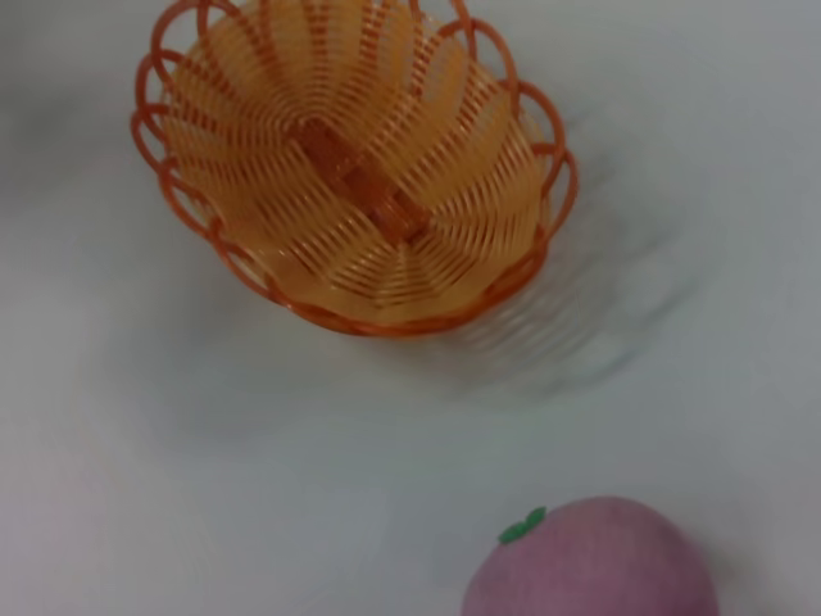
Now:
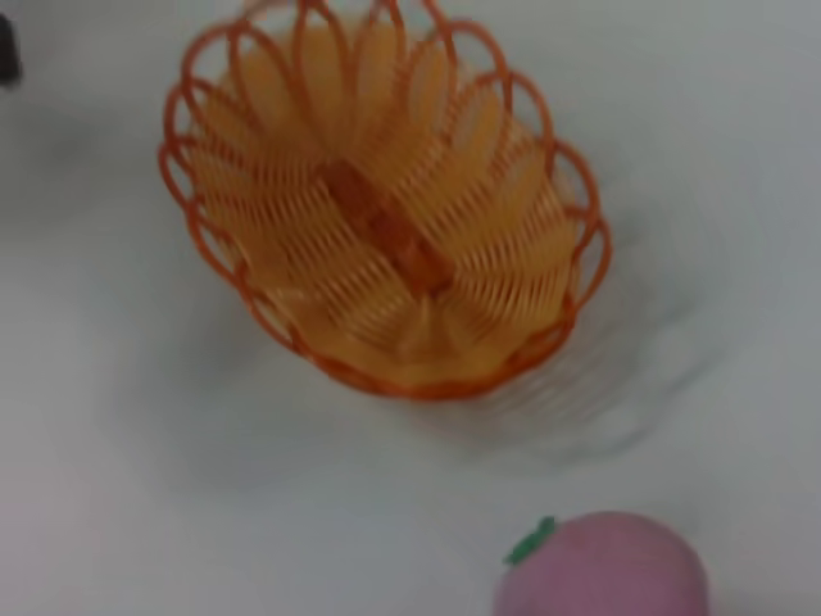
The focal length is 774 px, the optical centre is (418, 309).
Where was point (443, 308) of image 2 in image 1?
[420, 253]
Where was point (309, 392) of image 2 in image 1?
[293, 344]
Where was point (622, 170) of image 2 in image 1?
[594, 107]
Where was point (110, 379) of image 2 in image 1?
[96, 346]
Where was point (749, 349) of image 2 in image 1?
[728, 272]
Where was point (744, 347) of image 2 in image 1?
[723, 269]
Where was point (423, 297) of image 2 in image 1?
[400, 244]
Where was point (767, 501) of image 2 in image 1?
[753, 417]
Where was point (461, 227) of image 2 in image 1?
[435, 174]
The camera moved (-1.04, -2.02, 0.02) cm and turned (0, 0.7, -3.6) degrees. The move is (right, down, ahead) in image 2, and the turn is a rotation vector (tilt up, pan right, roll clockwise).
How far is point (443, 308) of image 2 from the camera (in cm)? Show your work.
Same point in image 1: (420, 253)
Lens distortion: small
Without the rotation = (420, 253) rotated by (0, -0.7, 3.6) degrees = (414, 253)
Shift in y = 253 - 308 = -55 px
Pixels from centre = 253 - 309 = -56 px
Depth = (focal length × move down - pixels from centre × move ahead) / shift = (774 × (-2.02) - (-56) × 0.02) / (-55) = (-1563.48 - (-1.12)) / (-55) = -1562.36 / (-55) = 28.4 cm
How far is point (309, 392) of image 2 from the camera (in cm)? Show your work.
Same point in image 1: (293, 344)
Lens distortion: small
Without the rotation = (293, 344) rotated by (0, -0.7, 3.6) degrees = (281, 336)
Shift in y = 336 - 392 = -56 px
Pixels from centre = 336 - 309 = 27 px
Depth = (focal length × move down - pixels from centre × move ahead) / shift = (774 × (-2.02) - 27 × 0.02) / (-56) = (-1563.48 - 0.54) / (-56) = -1564.02 / (-56) = 27.9 cm
